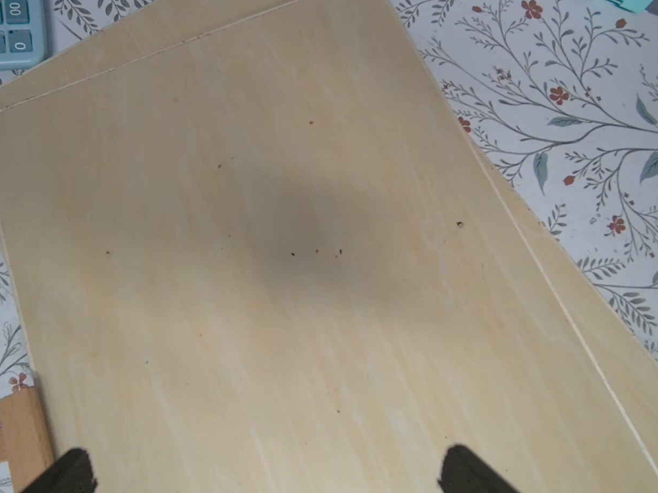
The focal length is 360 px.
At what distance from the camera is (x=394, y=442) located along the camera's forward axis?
0.653 feet

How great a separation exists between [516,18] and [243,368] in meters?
0.349

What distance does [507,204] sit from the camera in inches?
9.81

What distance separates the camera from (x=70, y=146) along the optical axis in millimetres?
210

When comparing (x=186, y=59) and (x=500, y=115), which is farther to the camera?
(x=500, y=115)

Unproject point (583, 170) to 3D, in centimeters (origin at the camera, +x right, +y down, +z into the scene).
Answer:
(19.4, -5.5, 32.8)

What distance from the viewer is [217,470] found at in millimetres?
178

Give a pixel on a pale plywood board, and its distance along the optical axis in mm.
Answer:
(279, 284), 210 mm

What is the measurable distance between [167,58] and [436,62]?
0.211m

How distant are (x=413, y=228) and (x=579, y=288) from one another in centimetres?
10.0

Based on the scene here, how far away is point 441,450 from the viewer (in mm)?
203

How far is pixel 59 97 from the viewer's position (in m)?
0.219

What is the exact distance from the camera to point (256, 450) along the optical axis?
0.184 m

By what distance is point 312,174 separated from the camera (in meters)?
0.232

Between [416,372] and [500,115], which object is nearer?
[416,372]

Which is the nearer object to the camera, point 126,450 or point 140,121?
point 126,450

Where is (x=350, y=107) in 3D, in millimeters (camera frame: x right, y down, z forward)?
(11, -86, 250)

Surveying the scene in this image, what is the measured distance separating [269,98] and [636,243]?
297 millimetres
